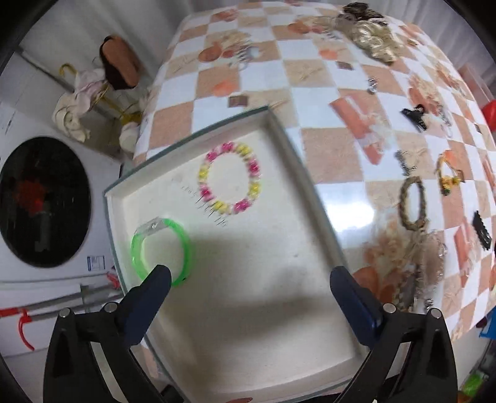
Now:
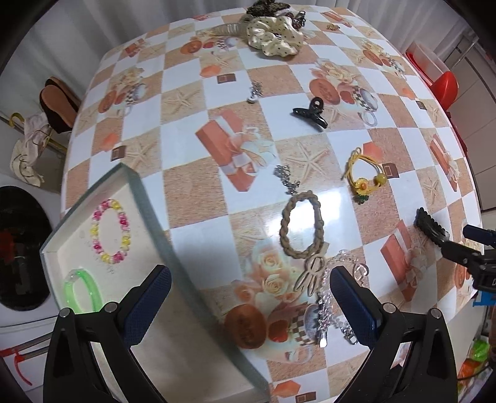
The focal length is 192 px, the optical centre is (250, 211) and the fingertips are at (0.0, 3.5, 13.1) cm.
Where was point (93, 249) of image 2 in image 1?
[196, 195]
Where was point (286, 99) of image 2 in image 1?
[396, 99]
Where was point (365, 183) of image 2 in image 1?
[449, 180]
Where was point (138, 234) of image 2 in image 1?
[272, 184]
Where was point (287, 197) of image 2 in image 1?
[403, 177]
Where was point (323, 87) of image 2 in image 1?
[417, 96]
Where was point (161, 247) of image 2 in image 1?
[310, 198]
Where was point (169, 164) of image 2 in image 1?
[305, 124]
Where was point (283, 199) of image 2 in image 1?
[401, 179]
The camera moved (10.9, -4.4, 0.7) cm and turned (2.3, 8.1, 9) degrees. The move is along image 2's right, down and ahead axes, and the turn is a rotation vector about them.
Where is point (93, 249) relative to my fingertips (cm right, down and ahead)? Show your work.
In image 1: (196, 195)
Lens distortion: too large to triangulate
Estimated depth ≈ 17.4 cm
Right of the camera ≈ -19.4 cm
Down from the camera ≈ 4.7 cm
From the fingertips = (right, down, depth) − fingertips = (-19.4, 4.7, 17.4) − (0.0, 3.5, 13.1) = (-19.4, 1.2, 4.3) cm
Would the fingertips close on that exact spot? no
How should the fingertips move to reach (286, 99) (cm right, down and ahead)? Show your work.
In image 1: (396, 99)
Lens distortion: too large to triangulate
Estimated depth ≈ 20.5 cm
Right of the camera ≈ 4.5 cm
Down from the camera ≈ -13.8 cm
From the fingertips = (right, down, depth) − fingertips = (4.5, -13.8, 20.5) − (0.0, 3.5, 13.1) = (4.5, -17.3, 7.4) cm
Would the fingertips close on that exact spot? no
